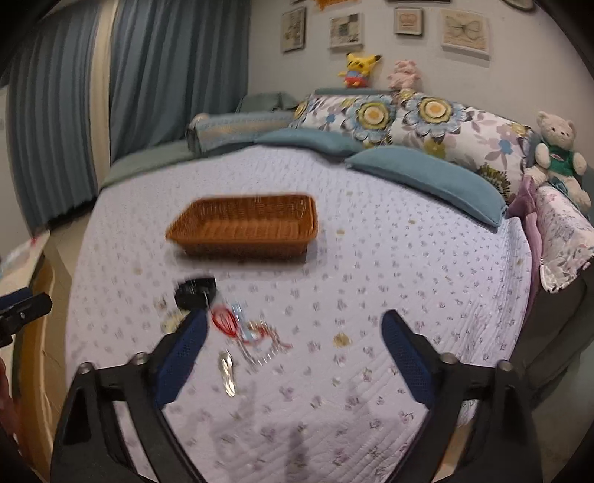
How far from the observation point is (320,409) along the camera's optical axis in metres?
0.19

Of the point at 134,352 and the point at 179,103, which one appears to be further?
the point at 179,103

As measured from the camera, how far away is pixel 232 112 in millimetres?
2213

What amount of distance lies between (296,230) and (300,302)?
19.4 cm

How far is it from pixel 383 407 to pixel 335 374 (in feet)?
0.23

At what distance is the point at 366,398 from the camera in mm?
197

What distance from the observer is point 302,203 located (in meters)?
0.52

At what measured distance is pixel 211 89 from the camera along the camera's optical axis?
75.52 inches

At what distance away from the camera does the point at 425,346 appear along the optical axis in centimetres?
7.3

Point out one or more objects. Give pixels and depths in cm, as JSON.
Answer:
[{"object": "silver hair clip", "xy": [227, 373], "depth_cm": 22.6}, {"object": "basket", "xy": [245, 227], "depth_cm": 50.5}]

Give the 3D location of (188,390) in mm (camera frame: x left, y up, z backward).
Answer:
(123, -163, -201)

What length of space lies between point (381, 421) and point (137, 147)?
2635 millimetres

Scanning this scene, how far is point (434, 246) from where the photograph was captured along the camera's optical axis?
46.7cm

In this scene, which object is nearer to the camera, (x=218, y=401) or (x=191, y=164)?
(x=218, y=401)

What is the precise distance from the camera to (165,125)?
72.54 inches

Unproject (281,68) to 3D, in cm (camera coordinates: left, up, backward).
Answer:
(13.4, 167.0, -165.0)

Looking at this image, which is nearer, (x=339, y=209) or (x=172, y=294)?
(x=172, y=294)

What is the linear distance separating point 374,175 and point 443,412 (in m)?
0.88
